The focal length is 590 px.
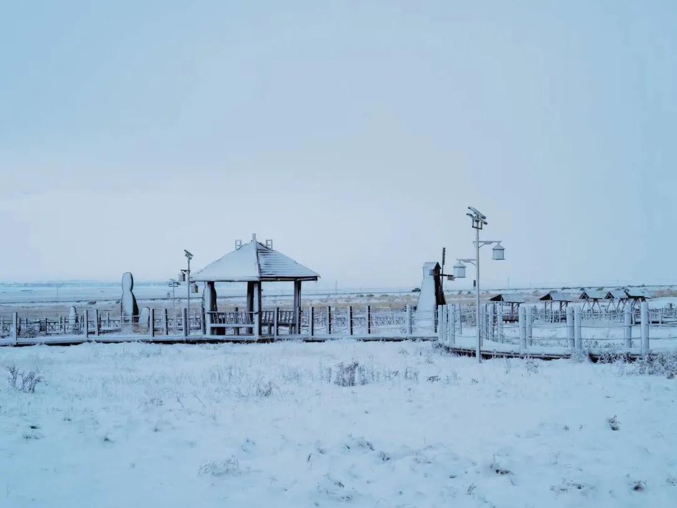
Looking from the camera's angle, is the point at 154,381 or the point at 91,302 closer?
the point at 154,381

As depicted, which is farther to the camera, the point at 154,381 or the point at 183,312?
the point at 183,312

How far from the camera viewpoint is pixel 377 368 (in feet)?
44.1

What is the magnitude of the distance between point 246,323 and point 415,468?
16.4m

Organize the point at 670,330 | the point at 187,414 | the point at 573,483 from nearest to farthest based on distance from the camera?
the point at 573,483, the point at 187,414, the point at 670,330

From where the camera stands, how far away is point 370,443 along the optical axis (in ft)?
23.5

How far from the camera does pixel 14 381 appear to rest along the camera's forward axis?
34.8ft

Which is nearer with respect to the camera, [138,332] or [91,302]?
[138,332]

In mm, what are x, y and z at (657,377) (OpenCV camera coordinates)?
(5847, 2255, 10750)

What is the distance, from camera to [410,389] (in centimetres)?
1047

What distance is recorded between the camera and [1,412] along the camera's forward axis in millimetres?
8281

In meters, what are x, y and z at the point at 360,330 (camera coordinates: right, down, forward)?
(0.89, 3.06, 23.39)

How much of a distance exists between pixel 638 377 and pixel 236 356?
428 inches

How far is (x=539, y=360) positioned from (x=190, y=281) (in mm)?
15014

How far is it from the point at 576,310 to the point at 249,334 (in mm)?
12782

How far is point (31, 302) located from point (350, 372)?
224ft

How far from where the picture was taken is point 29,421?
26.0 feet

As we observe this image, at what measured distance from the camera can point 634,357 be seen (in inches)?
523

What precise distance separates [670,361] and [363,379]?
249 inches

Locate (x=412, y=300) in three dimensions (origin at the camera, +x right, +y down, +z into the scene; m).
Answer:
(7.90, 4.97, 62.44)

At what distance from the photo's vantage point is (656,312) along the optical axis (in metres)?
25.6

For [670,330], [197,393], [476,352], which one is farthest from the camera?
[670,330]

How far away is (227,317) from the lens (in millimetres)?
22906
